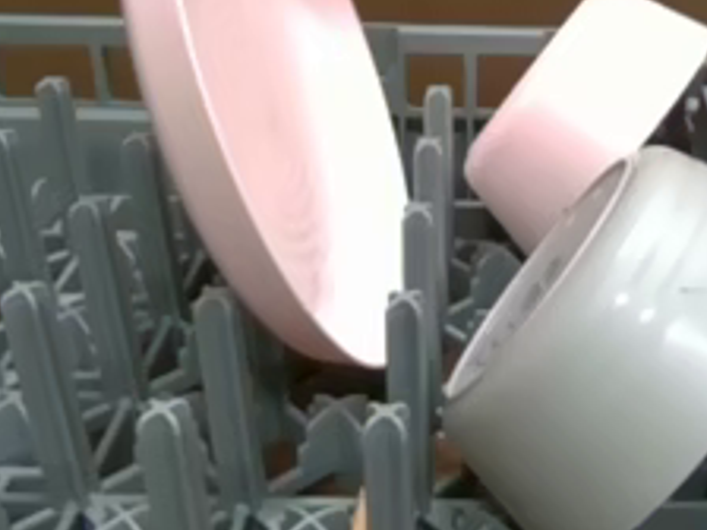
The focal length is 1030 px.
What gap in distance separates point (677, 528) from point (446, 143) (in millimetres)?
185

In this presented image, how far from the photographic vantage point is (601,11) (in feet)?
1.19

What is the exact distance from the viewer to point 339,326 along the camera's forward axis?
0.33 metres

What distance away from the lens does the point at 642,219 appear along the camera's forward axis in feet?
0.76

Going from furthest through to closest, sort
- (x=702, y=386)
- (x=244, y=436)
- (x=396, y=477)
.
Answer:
(x=244, y=436) → (x=396, y=477) → (x=702, y=386)

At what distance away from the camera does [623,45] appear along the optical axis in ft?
1.17

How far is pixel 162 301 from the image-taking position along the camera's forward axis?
0.42 m

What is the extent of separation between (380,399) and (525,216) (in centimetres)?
8.6

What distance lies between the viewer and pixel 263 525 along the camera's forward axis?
324mm

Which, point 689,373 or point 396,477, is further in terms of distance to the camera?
point 396,477

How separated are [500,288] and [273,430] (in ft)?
0.39

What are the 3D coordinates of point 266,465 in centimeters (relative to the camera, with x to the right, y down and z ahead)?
(-2.8, 6.8, 35.9)

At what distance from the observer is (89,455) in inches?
13.24

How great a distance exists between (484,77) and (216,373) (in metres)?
0.24

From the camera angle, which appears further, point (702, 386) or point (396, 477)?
point (396, 477)

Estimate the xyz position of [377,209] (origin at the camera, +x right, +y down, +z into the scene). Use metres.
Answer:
(0.011, -0.021, 0.403)

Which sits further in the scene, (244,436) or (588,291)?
(244,436)

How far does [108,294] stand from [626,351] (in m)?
0.19

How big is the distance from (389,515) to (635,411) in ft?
0.24

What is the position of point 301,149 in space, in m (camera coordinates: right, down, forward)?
(-0.017, -0.042, 0.384)

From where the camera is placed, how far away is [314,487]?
348mm

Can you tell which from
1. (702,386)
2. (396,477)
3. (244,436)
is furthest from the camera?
(244,436)

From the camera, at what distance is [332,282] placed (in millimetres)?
360
